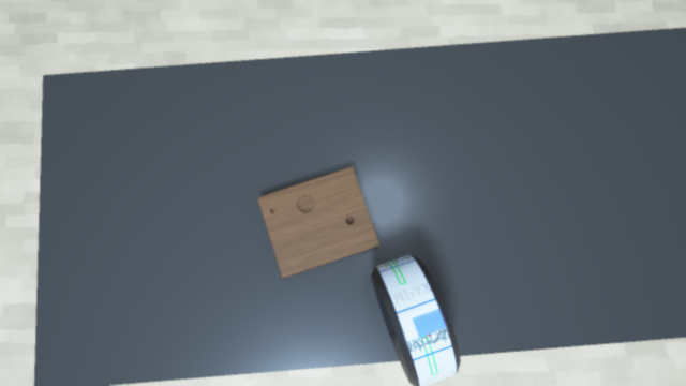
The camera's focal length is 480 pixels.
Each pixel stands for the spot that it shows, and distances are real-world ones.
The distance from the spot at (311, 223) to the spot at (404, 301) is 0.11 m.
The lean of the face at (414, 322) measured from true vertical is 85 deg.
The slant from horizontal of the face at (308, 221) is 0 deg.
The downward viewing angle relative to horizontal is 80 deg.
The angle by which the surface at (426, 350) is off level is 21 deg.
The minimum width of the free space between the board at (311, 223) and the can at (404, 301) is 0.02 m.
